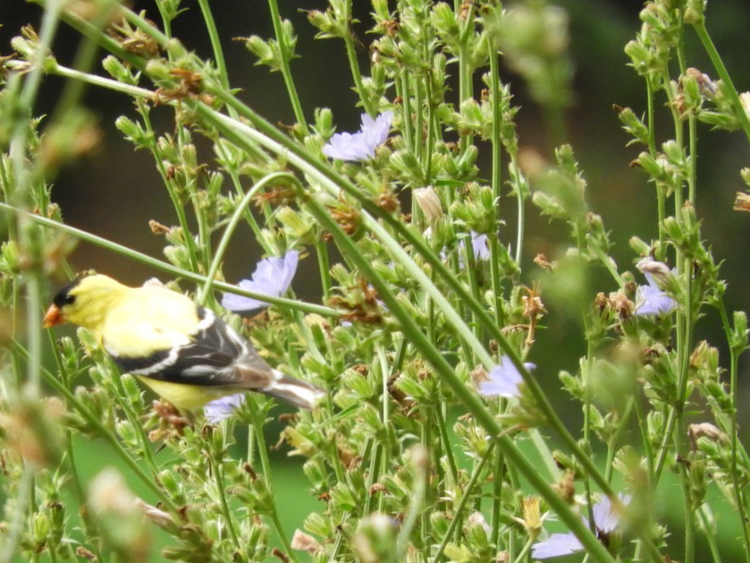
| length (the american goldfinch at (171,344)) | 118 mm |
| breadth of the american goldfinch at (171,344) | 41 mm |
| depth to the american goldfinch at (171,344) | 804 mm |
